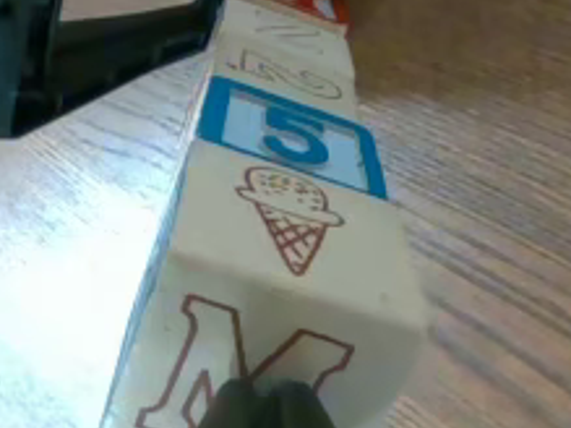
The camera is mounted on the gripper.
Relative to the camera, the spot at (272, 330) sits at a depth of 3.8 in.
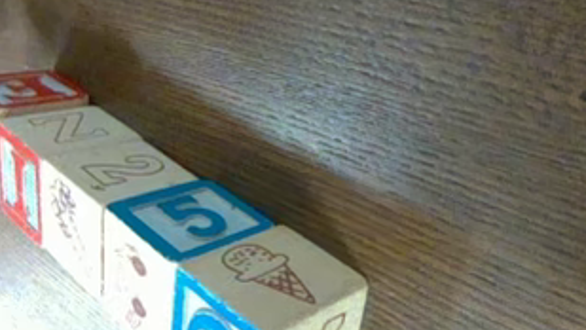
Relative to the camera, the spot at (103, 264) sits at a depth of 6.3 in.
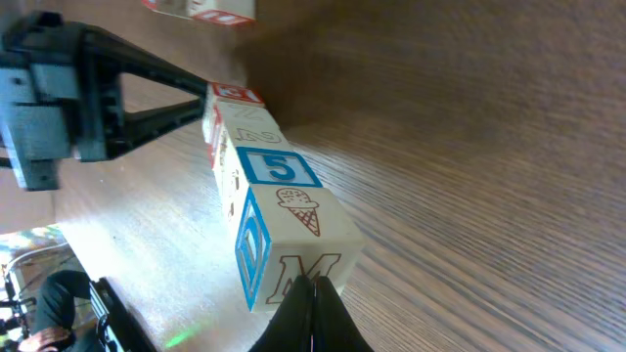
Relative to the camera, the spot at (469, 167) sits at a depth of 5.2 in.
